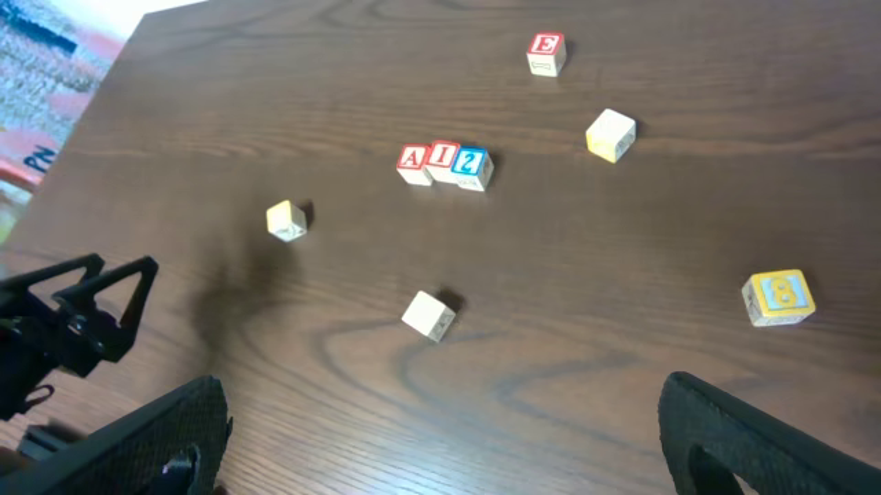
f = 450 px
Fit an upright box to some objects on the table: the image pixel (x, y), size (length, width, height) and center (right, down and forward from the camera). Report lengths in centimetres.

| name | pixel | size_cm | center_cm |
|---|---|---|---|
| yellow number block | [775, 297] | [3.3, 3.2, 3.1] | [23.2, 3.7, 31.0] |
| white wooden block | [426, 314] | [3.2, 3.1, 3.1] | [-0.8, 6.3, 39.6] |
| white wooden block | [611, 135] | [3.4, 3.3, 2.9] | [15.4, -9.8, 40.3] |
| white wooden block | [472, 168] | [3.4, 3.1, 3.0] | [3.5, -7.4, 44.1] |
| white wooden block | [442, 154] | [3.6, 2.8, 3.1] | [0.6, -8.4, 45.6] |
| white wooden block | [547, 55] | [3.5, 2.7, 3.1] | [11.2, -19.8, 46.4] |
| white wooden block | [410, 165] | [3.1, 3.0, 3.1] | [-2.3, -8.4, 46.8] |
| white wooden block | [287, 222] | [3.2, 3.2, 3.1] | [-16.9, -2.7, 50.3] |

